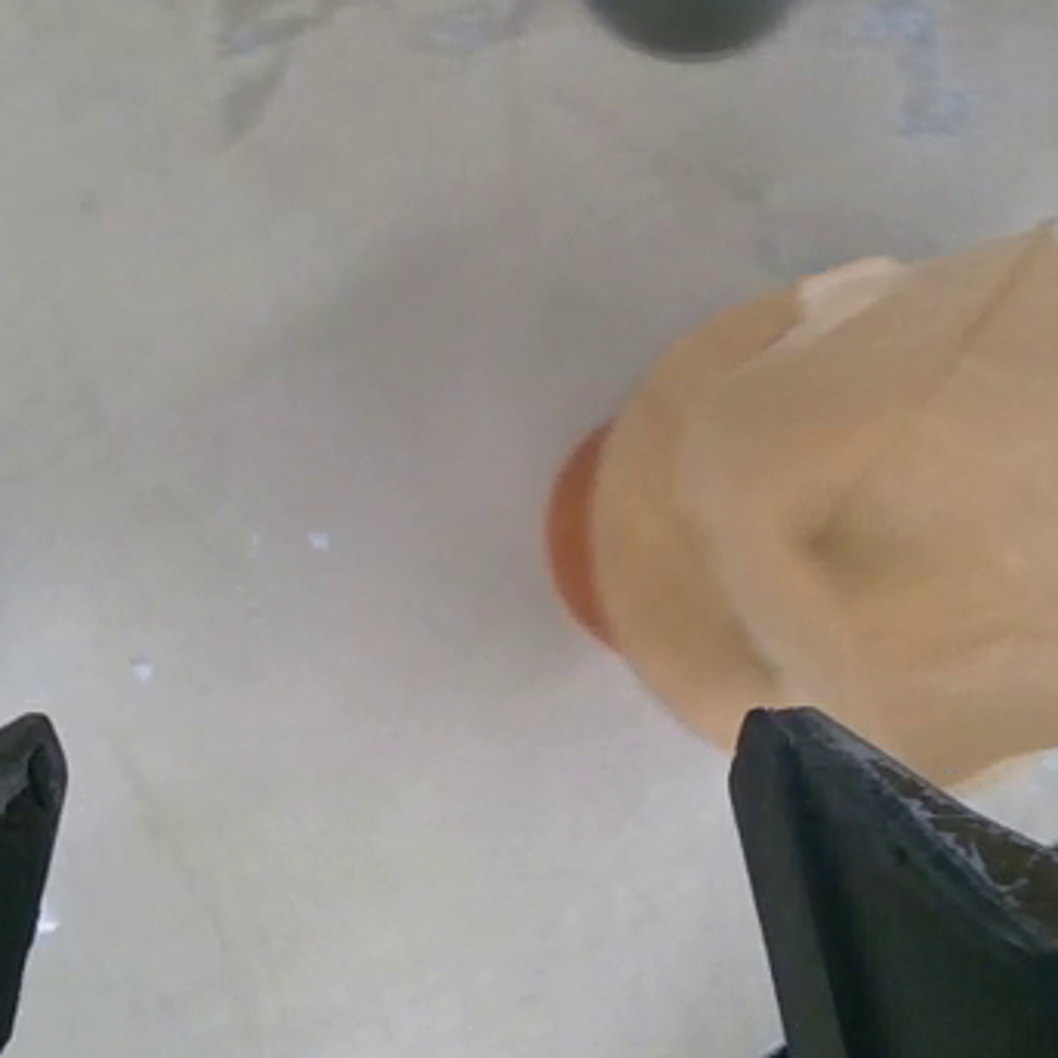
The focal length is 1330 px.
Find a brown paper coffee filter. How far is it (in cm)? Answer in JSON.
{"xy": [923, 470], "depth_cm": 30.9}
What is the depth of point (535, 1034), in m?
0.444
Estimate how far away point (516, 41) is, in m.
0.465
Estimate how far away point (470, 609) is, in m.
0.450
